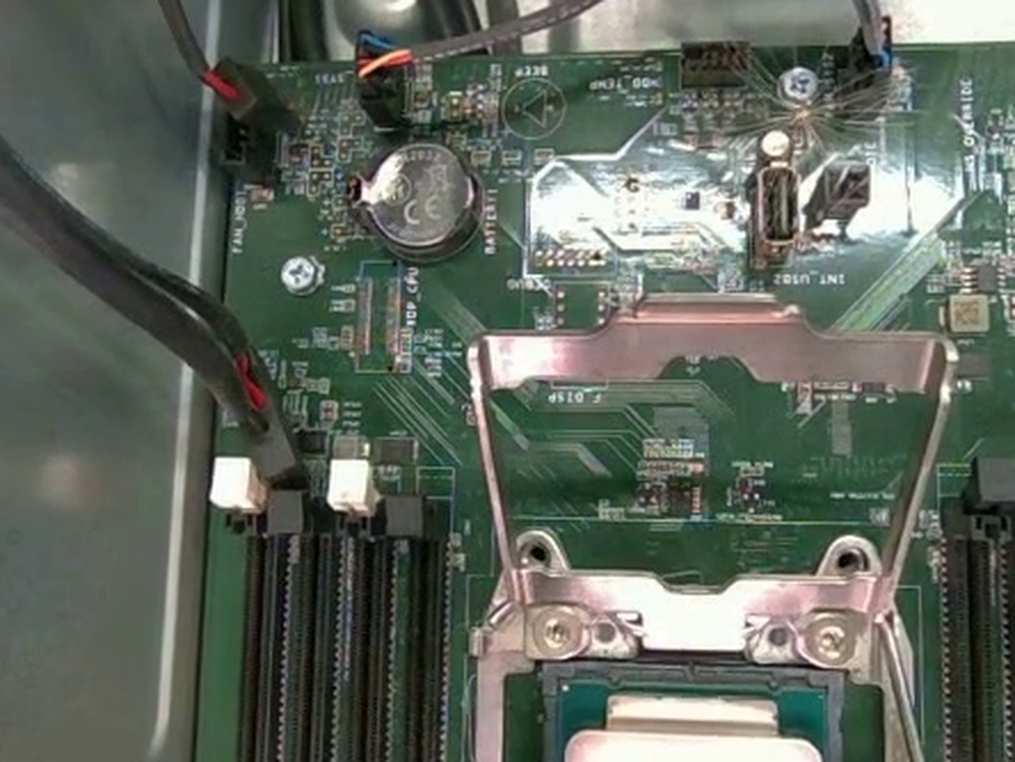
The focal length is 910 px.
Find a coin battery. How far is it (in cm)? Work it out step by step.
Location: (424, 195)
Edges: (379, 160), (465, 245)
Size in the image = √((465 − 379)² + (245 − 160)²) = 121 px
Physical size ≈ 2.3 cm
Depth = focal length × physical size / size in the image = 910 × 2.3 / 121 = 17.3 cm
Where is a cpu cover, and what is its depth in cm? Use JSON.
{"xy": [709, 335], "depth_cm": 11.0}
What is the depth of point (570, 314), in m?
0.169
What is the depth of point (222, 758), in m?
0.163
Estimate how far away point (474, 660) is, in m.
0.162
